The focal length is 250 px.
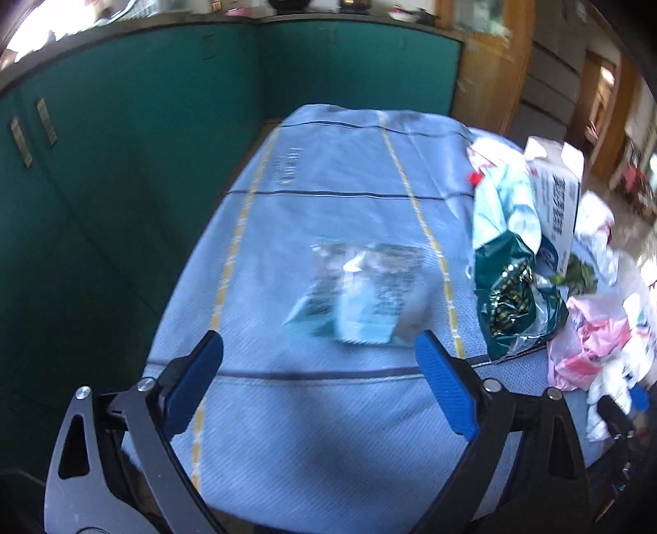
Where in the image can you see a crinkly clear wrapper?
(361, 296)

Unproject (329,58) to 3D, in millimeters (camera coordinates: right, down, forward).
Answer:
(69, -1250, 1148)

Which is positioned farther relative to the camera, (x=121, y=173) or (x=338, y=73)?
(x=338, y=73)

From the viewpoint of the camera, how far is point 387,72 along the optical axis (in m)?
1.191

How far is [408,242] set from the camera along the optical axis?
0.182 metres

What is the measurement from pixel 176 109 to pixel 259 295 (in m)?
0.738

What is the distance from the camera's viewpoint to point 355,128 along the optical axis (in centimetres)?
30.8

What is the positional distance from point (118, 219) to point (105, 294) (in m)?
0.165

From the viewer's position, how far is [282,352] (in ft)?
0.436

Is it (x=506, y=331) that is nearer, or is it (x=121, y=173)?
(x=506, y=331)

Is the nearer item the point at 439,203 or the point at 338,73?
the point at 439,203

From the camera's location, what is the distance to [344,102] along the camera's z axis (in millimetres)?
1392

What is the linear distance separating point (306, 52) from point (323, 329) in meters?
1.650

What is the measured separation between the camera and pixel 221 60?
730 mm

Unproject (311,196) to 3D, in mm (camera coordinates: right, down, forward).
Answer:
(-6, -61, 218)

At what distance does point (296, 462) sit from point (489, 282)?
149mm

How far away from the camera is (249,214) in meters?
0.200

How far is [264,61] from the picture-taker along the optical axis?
3.810 ft
